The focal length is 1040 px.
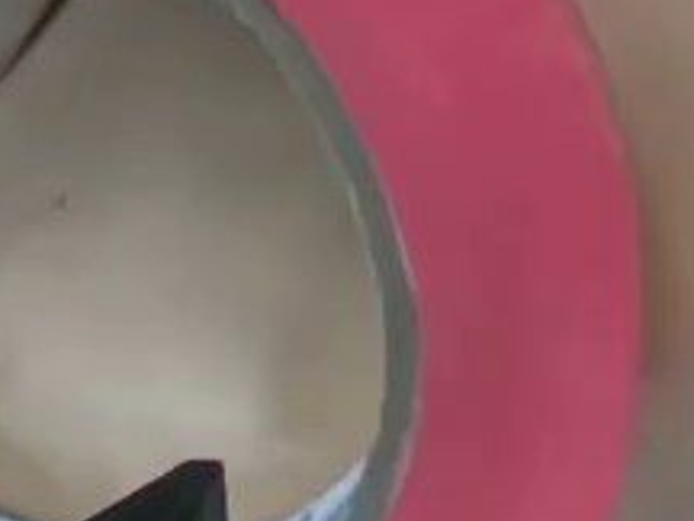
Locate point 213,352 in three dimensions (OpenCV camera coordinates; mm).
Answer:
(-15, 11, 120)

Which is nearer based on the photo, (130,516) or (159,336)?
(130,516)

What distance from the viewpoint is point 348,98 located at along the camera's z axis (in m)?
0.083

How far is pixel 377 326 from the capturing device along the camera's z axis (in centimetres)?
11.5

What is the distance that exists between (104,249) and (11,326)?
1.6cm

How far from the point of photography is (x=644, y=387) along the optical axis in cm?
10.9

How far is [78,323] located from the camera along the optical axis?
12.2cm

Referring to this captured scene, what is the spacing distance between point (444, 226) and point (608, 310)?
1.5 cm

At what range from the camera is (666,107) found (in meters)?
0.102

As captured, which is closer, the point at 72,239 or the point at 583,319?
the point at 583,319

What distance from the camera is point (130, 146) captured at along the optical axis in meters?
0.115

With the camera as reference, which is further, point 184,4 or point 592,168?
point 184,4

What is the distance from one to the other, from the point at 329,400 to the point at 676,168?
45 mm

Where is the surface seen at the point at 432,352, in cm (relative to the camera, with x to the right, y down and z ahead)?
(0.7, 0.8, 8.7)

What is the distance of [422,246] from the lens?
0.084 m

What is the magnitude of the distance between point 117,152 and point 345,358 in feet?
0.110

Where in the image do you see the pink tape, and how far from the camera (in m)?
(46, 246), 0.121 m

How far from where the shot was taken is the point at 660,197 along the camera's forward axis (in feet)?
0.342
